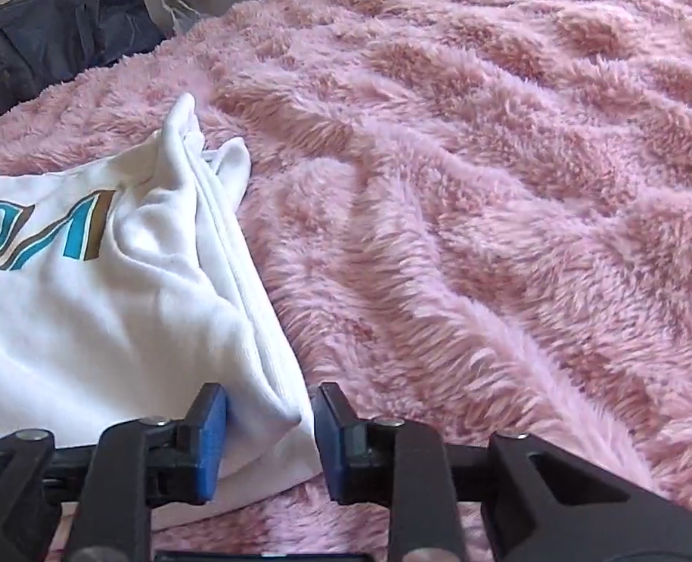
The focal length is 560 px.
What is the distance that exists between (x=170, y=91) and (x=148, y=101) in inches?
1.05

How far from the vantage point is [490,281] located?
0.212 m

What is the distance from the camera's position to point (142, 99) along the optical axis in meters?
0.499

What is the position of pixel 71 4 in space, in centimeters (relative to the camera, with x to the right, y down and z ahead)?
(-69.3, -72.5, 120.8)

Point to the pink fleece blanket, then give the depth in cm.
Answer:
(526, 158), 26.6 cm

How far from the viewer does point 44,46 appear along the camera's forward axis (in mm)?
1234

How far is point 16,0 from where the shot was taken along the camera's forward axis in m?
1.165

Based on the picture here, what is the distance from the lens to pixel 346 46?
45.8cm

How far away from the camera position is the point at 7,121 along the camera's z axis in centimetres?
73.3

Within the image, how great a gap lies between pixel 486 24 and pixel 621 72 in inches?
5.03

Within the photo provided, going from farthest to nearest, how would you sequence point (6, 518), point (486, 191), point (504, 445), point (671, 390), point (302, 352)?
point (486, 191) → point (302, 352) → point (671, 390) → point (504, 445) → point (6, 518)

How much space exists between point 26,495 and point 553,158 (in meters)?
0.257

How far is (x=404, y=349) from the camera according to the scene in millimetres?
196

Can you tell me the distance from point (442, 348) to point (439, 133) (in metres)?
0.163

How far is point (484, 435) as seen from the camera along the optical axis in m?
0.157

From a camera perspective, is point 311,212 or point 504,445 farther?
point 311,212

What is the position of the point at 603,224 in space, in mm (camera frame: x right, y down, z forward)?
(107, -22, 214)

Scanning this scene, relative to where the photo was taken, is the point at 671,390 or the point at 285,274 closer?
the point at 671,390
